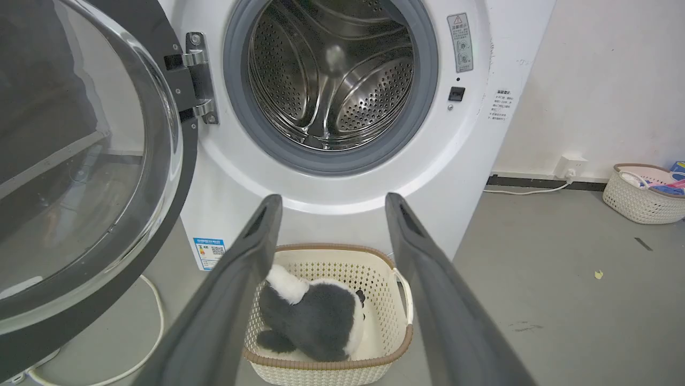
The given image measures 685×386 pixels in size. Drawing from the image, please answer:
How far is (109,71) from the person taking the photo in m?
0.262

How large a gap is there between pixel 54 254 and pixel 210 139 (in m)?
0.268

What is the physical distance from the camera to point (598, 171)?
42.03 inches

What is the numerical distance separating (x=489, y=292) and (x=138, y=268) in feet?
2.497

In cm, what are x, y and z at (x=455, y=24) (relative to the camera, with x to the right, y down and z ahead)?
(16.6, -23.4, 36.5)

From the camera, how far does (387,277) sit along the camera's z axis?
0.545 metres

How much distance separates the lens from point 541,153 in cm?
103.1

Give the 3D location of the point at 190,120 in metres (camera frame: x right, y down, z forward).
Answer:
(-0.230, -0.104, 0.399)

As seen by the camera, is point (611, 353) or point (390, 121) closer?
point (390, 121)

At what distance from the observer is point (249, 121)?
1.482ft

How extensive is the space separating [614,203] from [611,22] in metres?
0.682

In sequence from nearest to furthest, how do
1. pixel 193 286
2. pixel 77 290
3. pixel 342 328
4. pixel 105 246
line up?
pixel 77 290 < pixel 105 246 < pixel 342 328 < pixel 193 286

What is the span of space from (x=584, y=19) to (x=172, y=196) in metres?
1.215

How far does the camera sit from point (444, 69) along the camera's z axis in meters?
0.399

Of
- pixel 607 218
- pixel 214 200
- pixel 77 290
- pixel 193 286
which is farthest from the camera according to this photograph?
pixel 607 218

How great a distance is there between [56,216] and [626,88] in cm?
154.4

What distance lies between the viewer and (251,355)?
37.1cm

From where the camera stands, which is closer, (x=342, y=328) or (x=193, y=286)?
(x=342, y=328)

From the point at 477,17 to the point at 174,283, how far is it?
32.44 inches

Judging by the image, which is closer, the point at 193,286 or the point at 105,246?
the point at 105,246

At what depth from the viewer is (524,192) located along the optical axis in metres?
1.076

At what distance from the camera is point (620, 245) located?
83.0 centimetres

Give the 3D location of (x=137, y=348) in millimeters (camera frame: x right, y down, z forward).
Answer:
(-410, 326, 512)
